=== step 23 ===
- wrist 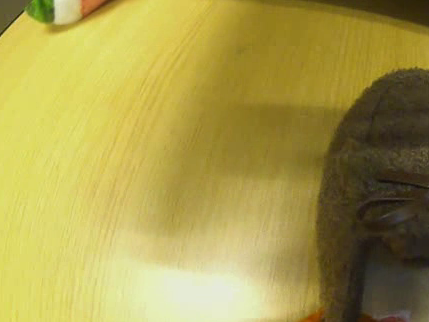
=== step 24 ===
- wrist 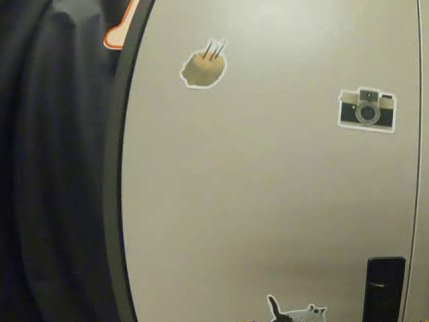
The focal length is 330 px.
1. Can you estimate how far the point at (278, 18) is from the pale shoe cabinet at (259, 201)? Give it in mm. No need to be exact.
168
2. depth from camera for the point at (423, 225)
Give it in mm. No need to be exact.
210
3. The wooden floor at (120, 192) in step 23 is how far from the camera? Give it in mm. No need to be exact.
216
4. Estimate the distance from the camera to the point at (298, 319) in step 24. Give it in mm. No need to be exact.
231
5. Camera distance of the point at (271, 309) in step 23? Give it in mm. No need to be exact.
166
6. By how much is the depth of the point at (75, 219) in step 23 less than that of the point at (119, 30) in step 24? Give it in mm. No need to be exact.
332
